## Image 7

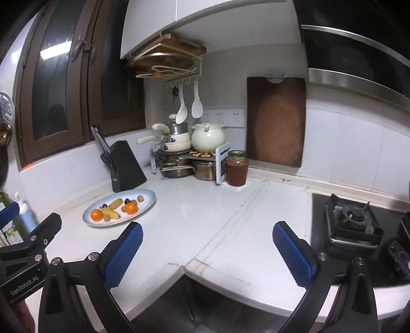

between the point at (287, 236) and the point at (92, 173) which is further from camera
point at (92, 173)
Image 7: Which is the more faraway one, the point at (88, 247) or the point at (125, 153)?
point at (125, 153)
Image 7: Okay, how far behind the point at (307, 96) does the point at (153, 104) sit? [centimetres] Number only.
30.6
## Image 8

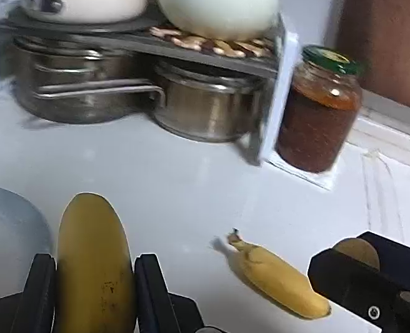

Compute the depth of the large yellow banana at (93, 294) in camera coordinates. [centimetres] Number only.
9.8
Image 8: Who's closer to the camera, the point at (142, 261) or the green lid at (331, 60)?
point at (142, 261)
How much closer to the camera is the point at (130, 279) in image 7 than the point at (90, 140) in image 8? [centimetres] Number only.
19.7
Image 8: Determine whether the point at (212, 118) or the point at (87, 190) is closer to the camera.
point at (87, 190)
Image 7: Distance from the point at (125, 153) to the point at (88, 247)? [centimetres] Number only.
42.6
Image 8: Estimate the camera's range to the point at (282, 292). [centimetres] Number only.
29.7
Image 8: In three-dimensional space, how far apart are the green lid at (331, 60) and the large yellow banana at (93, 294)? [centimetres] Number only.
40.9
